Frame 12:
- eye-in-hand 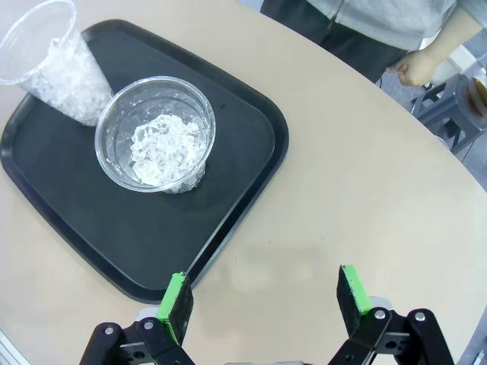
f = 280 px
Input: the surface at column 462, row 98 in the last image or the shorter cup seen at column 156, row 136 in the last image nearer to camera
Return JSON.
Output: {"estimate": "shorter cup seen at column 156, row 136 in the last image"}
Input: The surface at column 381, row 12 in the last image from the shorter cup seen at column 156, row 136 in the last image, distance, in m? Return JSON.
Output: {"estimate_m": 0.430}
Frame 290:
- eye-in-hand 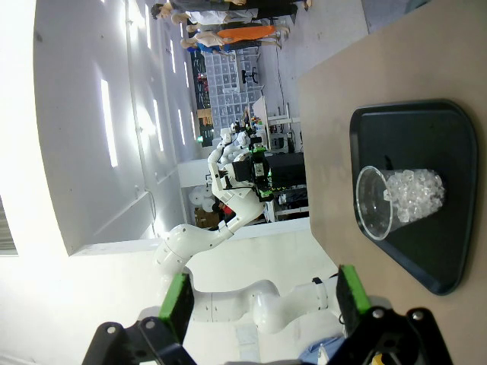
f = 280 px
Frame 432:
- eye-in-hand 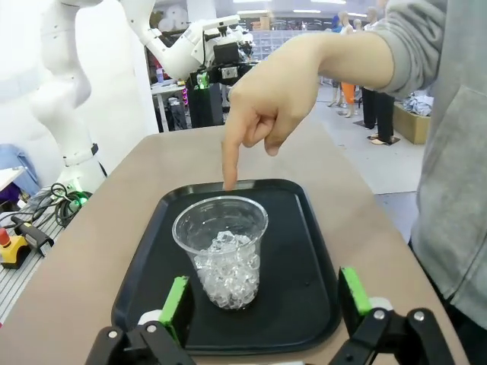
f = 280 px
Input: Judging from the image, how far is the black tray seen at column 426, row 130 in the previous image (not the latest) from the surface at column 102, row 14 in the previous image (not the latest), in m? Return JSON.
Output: {"estimate_m": 4.012}
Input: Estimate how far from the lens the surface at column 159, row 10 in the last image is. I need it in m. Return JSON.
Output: {"estimate_m": 4.670}
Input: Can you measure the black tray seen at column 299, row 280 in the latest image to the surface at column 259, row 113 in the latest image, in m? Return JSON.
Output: {"estimate_m": 0.202}
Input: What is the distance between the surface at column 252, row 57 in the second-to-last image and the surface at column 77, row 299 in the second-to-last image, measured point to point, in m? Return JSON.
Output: {"estimate_m": 6.250}
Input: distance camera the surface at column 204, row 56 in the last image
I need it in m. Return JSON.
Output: {"estimate_m": 0.552}
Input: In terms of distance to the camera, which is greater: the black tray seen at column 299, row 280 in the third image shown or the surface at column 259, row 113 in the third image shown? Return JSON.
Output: {"estimate": "black tray seen at column 299, row 280 in the third image shown"}
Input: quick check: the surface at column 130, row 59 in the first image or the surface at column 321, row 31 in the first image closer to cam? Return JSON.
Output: {"estimate": "surface at column 130, row 59 in the first image"}
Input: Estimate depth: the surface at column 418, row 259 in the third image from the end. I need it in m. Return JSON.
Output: {"estimate_m": 0.289}
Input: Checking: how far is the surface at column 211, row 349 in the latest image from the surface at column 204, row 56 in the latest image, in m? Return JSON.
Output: {"estimate_m": 0.557}
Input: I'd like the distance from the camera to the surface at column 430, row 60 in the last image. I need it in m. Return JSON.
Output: {"estimate_m": 0.290}
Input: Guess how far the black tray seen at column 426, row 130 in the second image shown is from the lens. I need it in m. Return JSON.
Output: {"estimate_m": 0.313}
